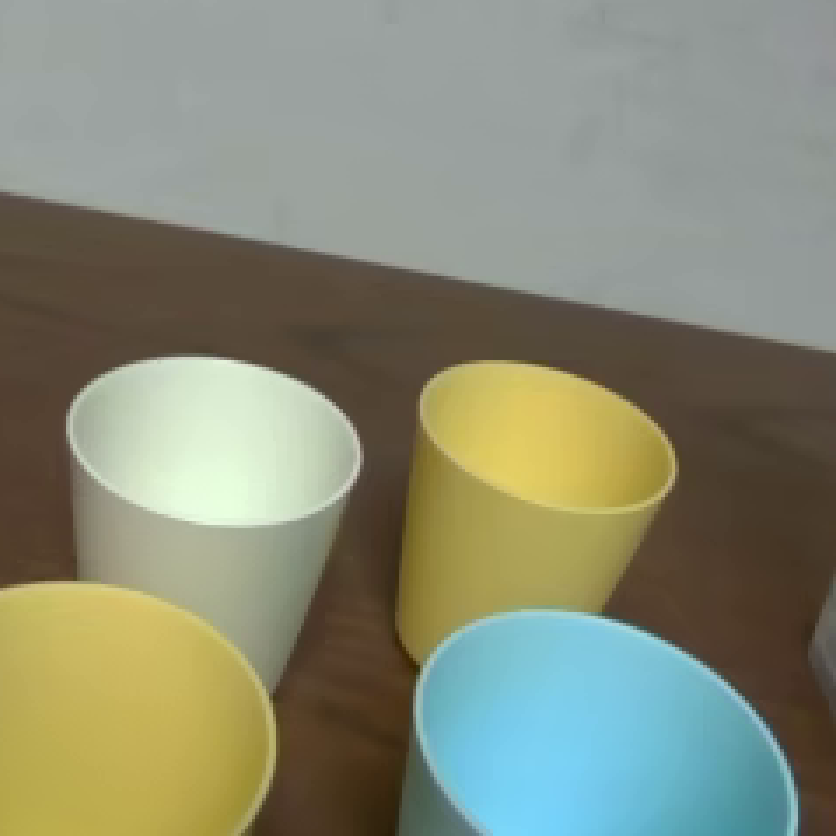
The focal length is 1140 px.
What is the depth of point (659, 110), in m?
0.54
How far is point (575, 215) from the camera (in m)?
0.57
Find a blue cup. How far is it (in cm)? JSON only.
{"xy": [599, 799], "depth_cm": 27.1}
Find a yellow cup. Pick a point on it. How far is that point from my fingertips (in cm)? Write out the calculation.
Where the fingertips would meet: pixel (321, 834), depth ≈ 9.5 cm
Yellow cup: pixel (540, 459), depth ≈ 35.8 cm
Forward = object depth - fingertip depth = 35.8 - 9.5 = 26.3 cm
Right of the fingertips ≈ 6.6 cm
Down from the fingertips ≈ -2.5 cm
Total distance = sqrt(forward^2 + right^2 + down^2) = sqrt(26.3^2 + 6.6^2 + (-2.5)^2) = 27.2 cm
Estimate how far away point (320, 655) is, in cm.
35.5
